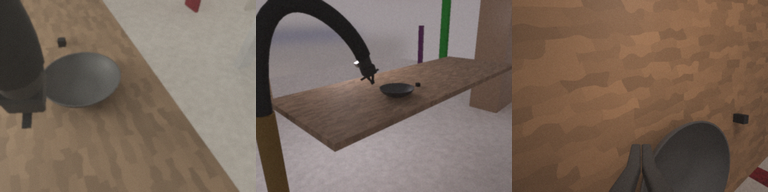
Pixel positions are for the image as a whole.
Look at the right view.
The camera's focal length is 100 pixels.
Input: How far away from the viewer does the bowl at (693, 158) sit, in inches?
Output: 8.3 in
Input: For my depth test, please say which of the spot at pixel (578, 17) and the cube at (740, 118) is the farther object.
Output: the cube at (740, 118)
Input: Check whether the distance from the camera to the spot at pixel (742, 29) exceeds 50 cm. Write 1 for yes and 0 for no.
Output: 0
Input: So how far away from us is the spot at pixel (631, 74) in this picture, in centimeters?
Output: 15.5 cm
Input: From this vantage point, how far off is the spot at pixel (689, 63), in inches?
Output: 7.7 in
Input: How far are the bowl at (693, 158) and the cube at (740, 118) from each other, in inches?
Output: 6.1 in
